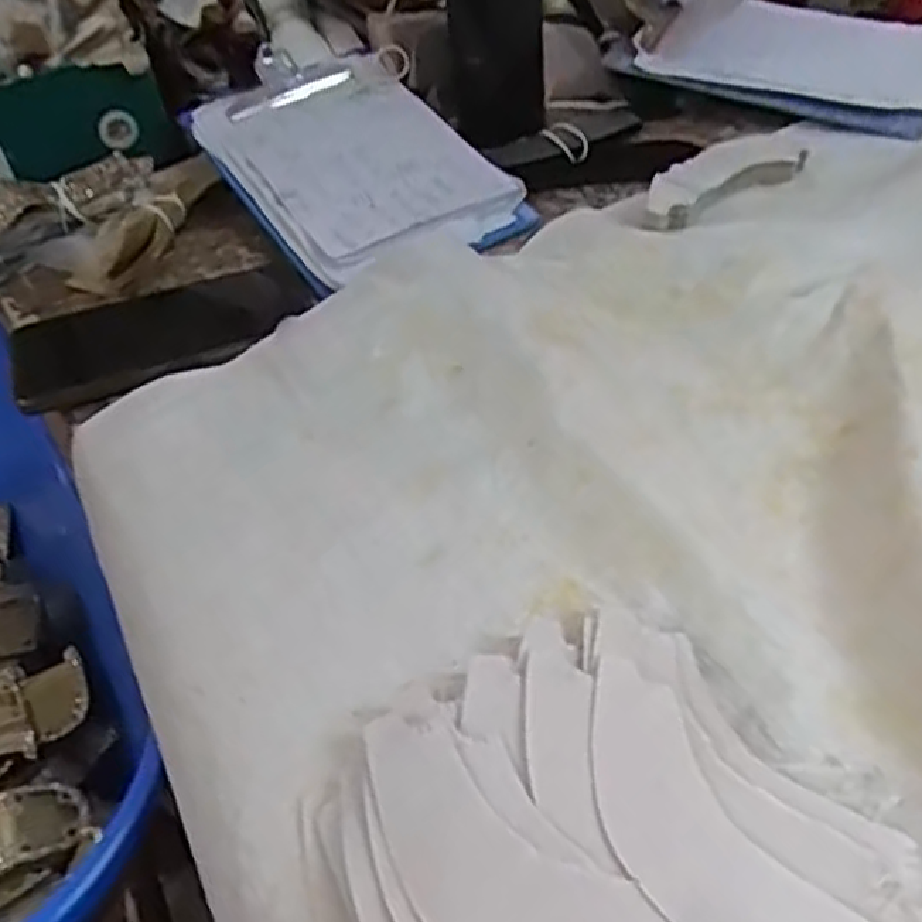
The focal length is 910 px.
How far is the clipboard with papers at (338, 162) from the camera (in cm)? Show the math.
Edge pixels: (183, 120), (534, 218)
True span: about 24.4 cm
Span in pixels = sqrt((534 - 183)^2 + (218 - 120)^2) = 364 px
Depth = focal length * true span / span in pixels = 910 * 24.4 / 364 = 61.0 cm
